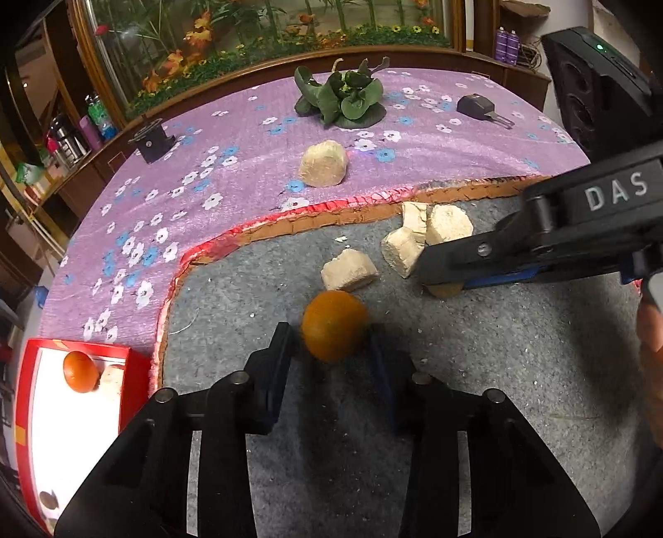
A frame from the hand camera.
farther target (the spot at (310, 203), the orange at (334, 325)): The spot at (310, 203).
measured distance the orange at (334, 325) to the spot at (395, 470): 7.8 cm.
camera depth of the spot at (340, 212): 17.8 cm.
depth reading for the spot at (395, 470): 9.0 cm.
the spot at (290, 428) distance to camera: 10.9 cm.
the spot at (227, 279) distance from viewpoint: 15.9 cm.
